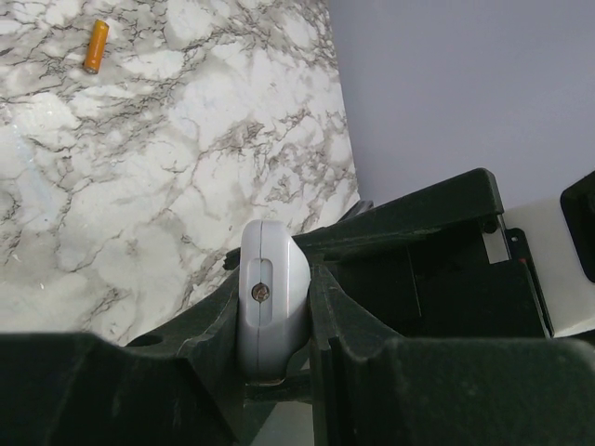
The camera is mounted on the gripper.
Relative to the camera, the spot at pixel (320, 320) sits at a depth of 9 cm.
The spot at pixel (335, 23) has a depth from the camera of 69 cm.
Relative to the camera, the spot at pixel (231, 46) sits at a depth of 43 cm.
